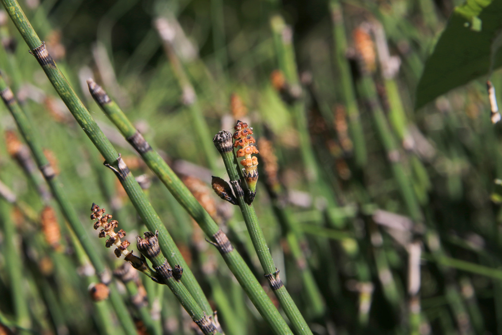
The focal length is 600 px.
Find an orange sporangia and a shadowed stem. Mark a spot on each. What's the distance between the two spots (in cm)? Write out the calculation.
Orange sporangia: pixel (247, 153), depth ~ 16.5 cm
Shadowed stem: pixel (258, 234), depth ~ 17.3 cm
Gap across the image ~ 2.4 cm
Depth gap = 17.3 - 16.5 = 0.8 cm
Straight-line distance = sqrt(gap across the image**2 + depth gap**2) = sqrt(2.4**2 + 0.8**2) = 2.5 cm
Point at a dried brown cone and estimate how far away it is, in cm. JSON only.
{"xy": [110, 231], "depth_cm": 17.1}
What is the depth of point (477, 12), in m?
0.202
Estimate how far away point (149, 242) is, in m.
0.165
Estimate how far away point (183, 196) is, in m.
0.179
